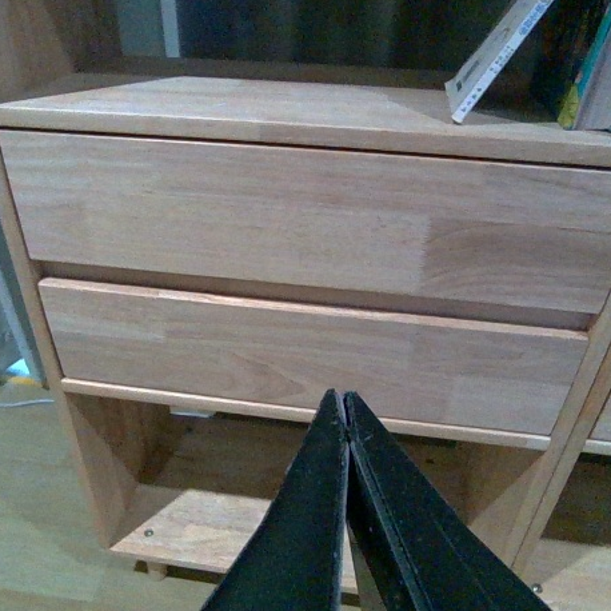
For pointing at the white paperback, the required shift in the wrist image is up.
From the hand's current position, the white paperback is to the right.
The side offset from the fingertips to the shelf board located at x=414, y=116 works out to 97 mm right.
